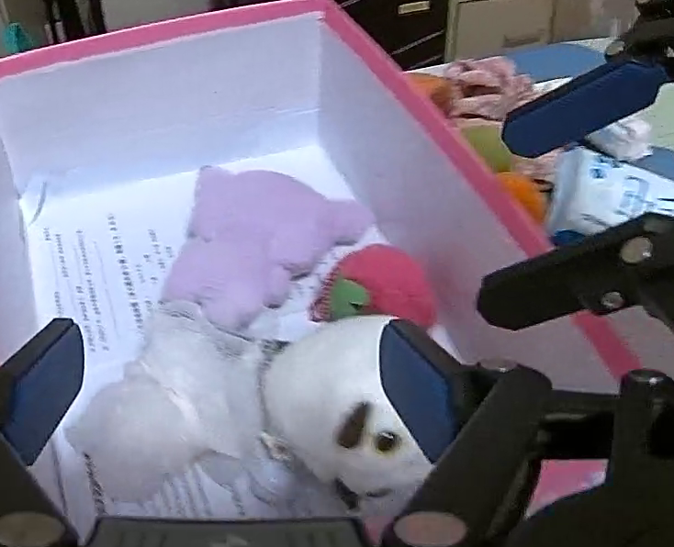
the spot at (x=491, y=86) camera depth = 438 mm
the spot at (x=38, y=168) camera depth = 377 mm
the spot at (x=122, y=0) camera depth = 1036 mm
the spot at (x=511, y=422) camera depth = 94 mm
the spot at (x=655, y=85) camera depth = 193 mm
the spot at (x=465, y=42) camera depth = 1374 mm
